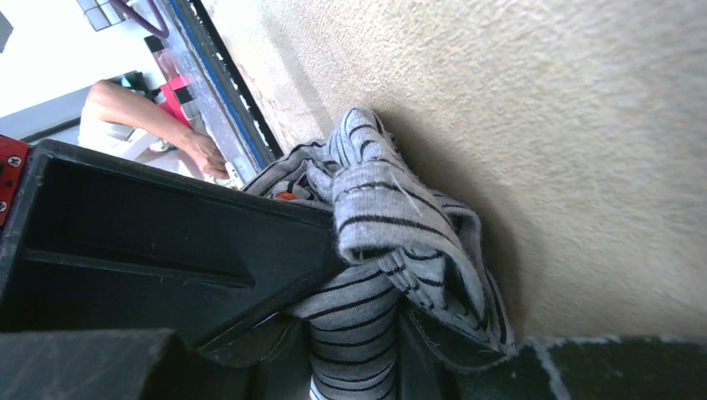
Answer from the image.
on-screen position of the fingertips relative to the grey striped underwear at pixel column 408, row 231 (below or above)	below
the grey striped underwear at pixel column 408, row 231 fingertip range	8.6 cm
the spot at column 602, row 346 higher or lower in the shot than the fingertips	lower
